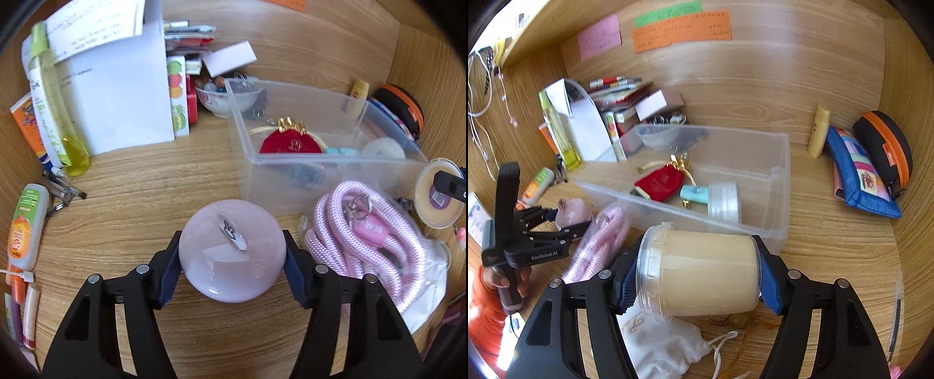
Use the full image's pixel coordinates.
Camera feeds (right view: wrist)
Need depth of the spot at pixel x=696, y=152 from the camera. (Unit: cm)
29.6 cm.
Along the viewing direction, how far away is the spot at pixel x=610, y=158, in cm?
26.1 cm.
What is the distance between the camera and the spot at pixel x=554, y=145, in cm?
36.0 cm.
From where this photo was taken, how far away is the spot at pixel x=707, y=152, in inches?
11.2 in.
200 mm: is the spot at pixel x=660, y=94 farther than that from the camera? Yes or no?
Yes.
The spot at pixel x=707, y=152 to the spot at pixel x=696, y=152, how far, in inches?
0.8 in.
